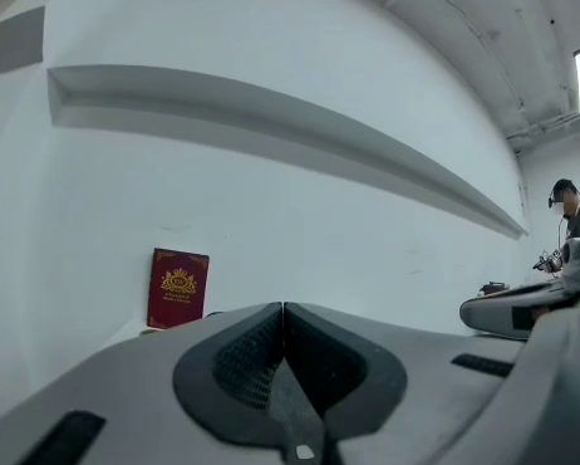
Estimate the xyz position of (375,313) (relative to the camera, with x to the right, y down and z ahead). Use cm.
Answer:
(36.9, 35.4, 76.4)

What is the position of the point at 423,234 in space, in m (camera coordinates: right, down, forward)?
(0.708, 0.024, 0.899)

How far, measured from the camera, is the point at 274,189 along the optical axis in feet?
2.048

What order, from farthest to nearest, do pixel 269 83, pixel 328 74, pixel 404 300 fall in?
pixel 404 300 > pixel 328 74 > pixel 269 83

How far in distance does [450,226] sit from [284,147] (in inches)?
44.92

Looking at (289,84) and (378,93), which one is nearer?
(289,84)

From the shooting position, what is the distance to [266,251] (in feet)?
2.006

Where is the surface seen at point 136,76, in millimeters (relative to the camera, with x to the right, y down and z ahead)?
(-474, -469, 362)

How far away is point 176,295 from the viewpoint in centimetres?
47.3

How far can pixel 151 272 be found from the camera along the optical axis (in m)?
0.453

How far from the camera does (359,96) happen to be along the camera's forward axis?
581mm

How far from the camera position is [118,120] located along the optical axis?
0.434 metres

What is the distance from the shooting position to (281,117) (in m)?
0.591

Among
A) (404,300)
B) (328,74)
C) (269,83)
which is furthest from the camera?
(404,300)

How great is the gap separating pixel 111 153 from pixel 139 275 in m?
0.402

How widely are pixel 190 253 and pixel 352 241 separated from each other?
1.877 feet

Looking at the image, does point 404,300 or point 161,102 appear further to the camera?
point 404,300

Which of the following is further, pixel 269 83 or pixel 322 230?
pixel 322 230

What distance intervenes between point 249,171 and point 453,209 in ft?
4.313

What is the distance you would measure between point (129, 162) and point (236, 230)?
41.1 centimetres

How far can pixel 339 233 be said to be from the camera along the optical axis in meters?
0.709

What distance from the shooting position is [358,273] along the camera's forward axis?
28.93 inches

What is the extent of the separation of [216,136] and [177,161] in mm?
154
